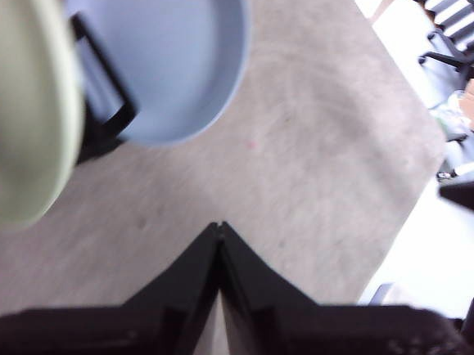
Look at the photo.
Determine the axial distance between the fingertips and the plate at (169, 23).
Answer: about 27.0 cm
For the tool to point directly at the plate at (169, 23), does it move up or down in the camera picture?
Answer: up
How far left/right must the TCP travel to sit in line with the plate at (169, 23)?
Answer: 4.8 cm to the left
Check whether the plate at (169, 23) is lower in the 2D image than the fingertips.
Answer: no
